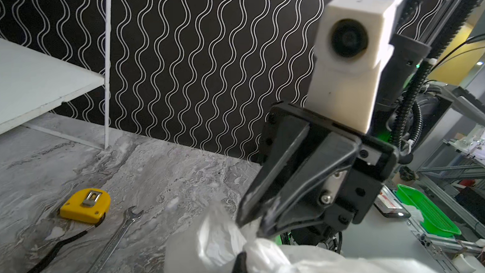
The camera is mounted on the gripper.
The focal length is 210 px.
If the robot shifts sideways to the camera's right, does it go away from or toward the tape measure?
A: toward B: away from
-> B
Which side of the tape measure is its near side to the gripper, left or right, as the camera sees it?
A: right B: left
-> A
